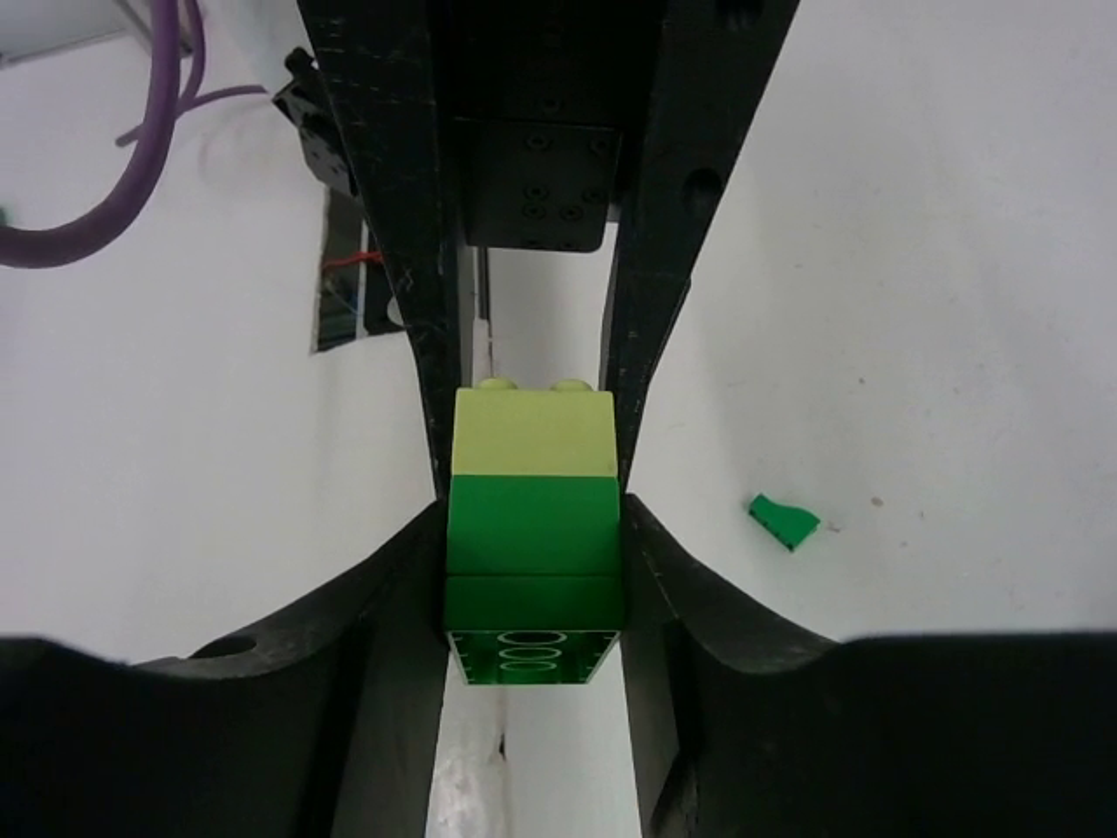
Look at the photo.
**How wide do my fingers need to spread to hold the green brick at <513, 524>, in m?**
0.018 m

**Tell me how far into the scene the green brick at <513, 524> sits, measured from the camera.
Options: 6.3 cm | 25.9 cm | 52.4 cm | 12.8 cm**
12.8 cm

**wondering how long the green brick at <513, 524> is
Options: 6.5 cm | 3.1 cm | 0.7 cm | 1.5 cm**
3.1 cm

